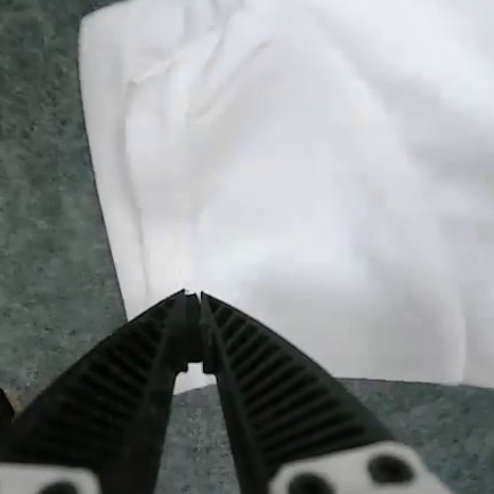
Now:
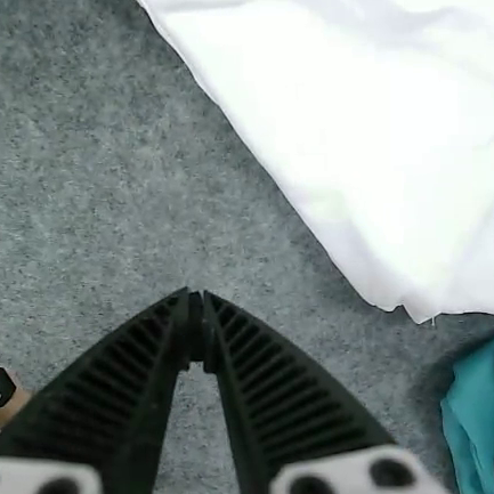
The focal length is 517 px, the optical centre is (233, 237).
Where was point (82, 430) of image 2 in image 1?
on the gripper
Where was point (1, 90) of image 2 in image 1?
[43, 26]
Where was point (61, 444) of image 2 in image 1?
on the gripper
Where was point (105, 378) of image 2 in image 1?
on the gripper
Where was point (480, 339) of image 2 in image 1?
out of view
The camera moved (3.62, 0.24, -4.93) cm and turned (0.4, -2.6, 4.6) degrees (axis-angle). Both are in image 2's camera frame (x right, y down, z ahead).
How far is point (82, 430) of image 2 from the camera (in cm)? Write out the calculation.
Match in image 1: it moves with the camera, so can't triangulate
Depth by eye ≈ 8.7 cm
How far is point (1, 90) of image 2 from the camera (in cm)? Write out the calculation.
Match in image 1: (43, 26)
Lens distortion: small
With the camera's turn undone = (43, 26) rotated by (-0.4, 2.6, -4.6) degrees = (54, 48)
Parallax in x = 54 - 1 = 53 px
Pixels from centre = 54 - 233 = -179 px
Depth = (focal length × move right - pixels from centre × move ahead) / parallax = (517 × 3.62 - (-179) × (-4.93)) / 53 = (1871.54 - 882.47) / 53 = 989.07 / 53 = 18.7 cm
